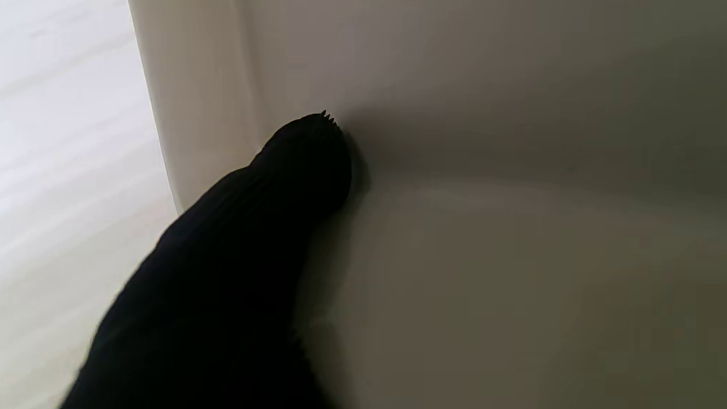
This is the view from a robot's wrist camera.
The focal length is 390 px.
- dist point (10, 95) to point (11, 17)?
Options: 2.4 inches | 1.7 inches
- 2.4 inches
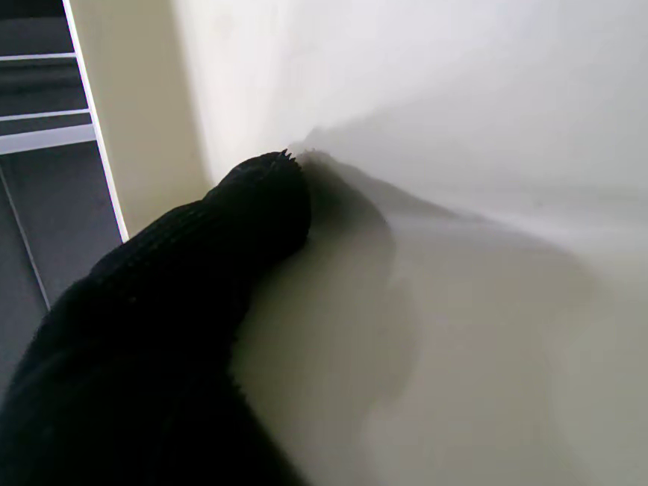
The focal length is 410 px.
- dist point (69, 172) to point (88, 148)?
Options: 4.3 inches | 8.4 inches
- 8.4 inches
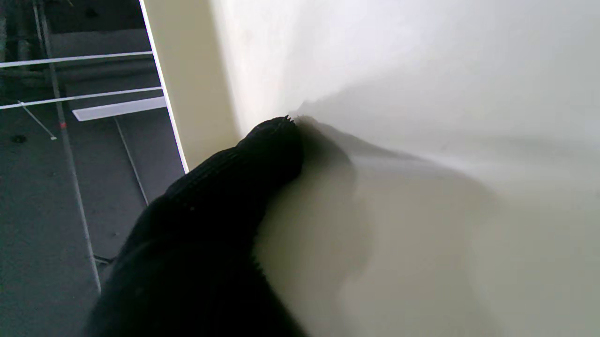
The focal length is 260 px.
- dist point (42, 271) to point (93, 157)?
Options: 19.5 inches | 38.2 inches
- 38.2 inches
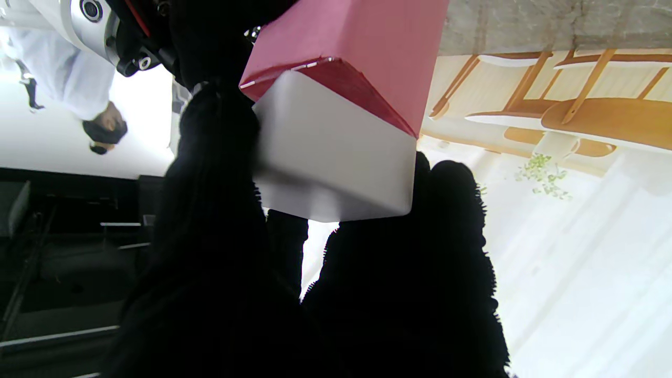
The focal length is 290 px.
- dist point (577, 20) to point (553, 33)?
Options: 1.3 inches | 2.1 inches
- 2.1 inches
